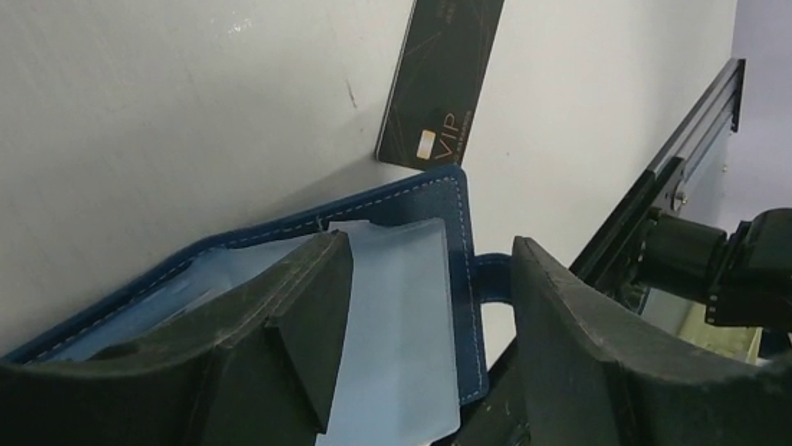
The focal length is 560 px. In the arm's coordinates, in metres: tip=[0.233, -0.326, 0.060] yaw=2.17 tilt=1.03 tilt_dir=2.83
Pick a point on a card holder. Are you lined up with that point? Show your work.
Card holder: pixel (434, 193)
Where the gripper would land if it went straight down: (388, 227)
Error right in the image ≈ 0.023 m
Error up in the image ≈ 0.004 m
Image right, in the arm's axes = (cos(yaw), sin(yaw)) = (cos(2.17), sin(2.17)) = (-0.564, 0.826)
Image up, in the arm's axes = (-sin(yaw), cos(yaw)) = (-0.826, -0.564)
Move = error right × image right + error up × image up = 0.023 × (-0.564, 0.826) + 0.004 × (-0.826, -0.564) = (-0.016, 0.017) m
New position = tip + move = (0.233, -0.326) + (-0.016, 0.017) = (0.217, -0.309) m
Length of the move = √((-0.016)² + 0.017²) = 0.023 m
Lined up (within 0.02 m)? 0.023 ≥ 0.02, so no
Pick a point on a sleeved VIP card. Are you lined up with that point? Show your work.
Sleeved VIP card: pixel (450, 32)
Where the gripper would land if it went straight down: (388, 227)
Error right in the image ≈ 0.075 m
Error up in the image ≈ 0.047 m
Image right, in the arm's axes = (cos(yaw), sin(yaw)) = (cos(2.17), sin(2.17)) = (-0.564, 0.826)
Image up, in the arm's axes = (-sin(yaw), cos(yaw)) = (-0.826, -0.564)
Move = error right × image right + error up × image up = 0.075 × (-0.564, 0.826) + 0.047 × (-0.826, -0.564) = (-0.081, 0.035) m
New position = tip + move = (0.233, -0.326) + (-0.081, 0.035) = (0.152, -0.291) m
Length of the move = √((-0.081)² + 0.035²) = 0.088 m
Lined up (within 0.02 m)? 0.088 ≥ 0.02, so no
